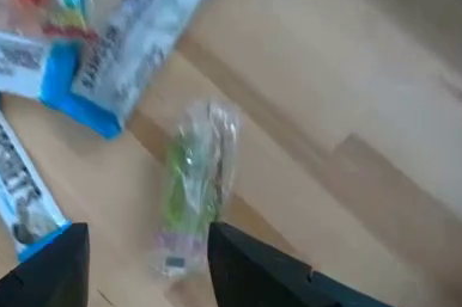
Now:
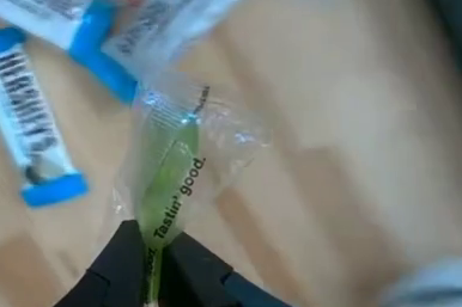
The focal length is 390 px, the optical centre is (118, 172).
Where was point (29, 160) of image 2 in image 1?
[16, 218]
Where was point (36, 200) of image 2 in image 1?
hidden
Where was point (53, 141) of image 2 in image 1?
[35, 193]
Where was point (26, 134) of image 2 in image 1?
[10, 190]
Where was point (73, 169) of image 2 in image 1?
[64, 219]
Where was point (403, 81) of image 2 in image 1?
[424, 42]
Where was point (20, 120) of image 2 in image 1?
[2, 177]
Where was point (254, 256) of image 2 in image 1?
hidden
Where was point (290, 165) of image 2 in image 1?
[311, 169]
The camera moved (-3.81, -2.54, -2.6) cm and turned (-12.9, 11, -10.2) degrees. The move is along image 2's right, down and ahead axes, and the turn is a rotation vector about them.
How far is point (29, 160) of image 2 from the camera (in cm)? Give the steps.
Match in image 1: (16, 218)
Lens distortion: small
Without the rotation = (16, 218) rotated by (12.9, -11, 10.2) degrees = (-69, 103)
Parallax in x = -69 - 29 = -98 px
Pixels from centre = -69 - 118 = -187 px
Depth = (focal length * move right - pixels from centre * move ahead) / parallax = (390 * (-3.81) - (-187) * (-2.6)) / (-98) = (-1485.9 - 486.2) / (-98) = -1972.1 / (-98) = 20.1 cm
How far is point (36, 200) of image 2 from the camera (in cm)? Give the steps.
Match in image 1: hidden, so can't triangulate
Depth by eye ~ 21.1 cm
